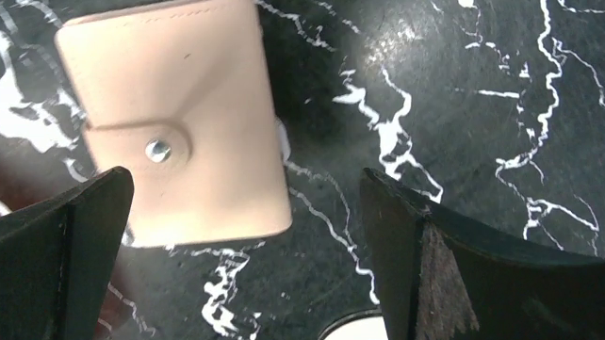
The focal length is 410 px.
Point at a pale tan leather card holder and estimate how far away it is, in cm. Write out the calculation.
Location: (164, 60)
Edges: (85, 141), (272, 109)
Size in the image = sqrt((272 - 85)^2 + (141 - 109)^2) = 190 px
Real size: about 7.7 cm
Depth = focal length * real size / size in the image = 410 * 7.7 / 190 = 16.6 cm
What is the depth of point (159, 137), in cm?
16.2
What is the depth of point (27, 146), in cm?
19.3
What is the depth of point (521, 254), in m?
0.07
